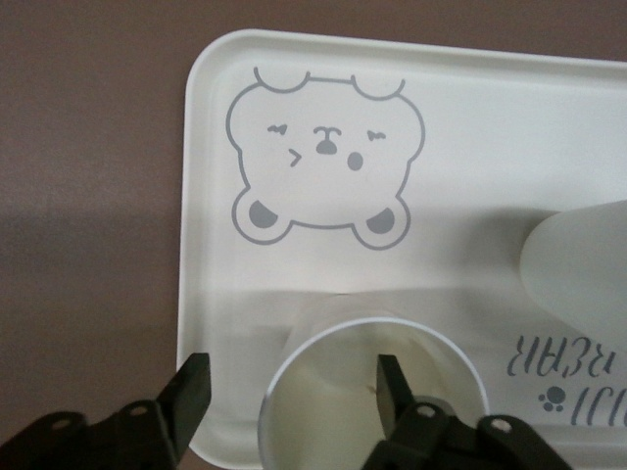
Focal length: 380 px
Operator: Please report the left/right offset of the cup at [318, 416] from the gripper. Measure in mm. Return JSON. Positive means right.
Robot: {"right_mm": 11}
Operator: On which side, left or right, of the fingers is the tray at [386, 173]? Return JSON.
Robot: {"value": "right"}
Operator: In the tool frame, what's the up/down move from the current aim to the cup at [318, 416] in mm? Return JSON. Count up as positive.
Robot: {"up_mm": -19}
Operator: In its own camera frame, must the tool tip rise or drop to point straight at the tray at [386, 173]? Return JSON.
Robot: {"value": "up"}
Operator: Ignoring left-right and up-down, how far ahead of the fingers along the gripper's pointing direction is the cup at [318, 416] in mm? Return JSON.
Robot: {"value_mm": 6}
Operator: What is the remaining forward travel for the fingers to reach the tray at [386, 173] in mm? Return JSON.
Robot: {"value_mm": 44}
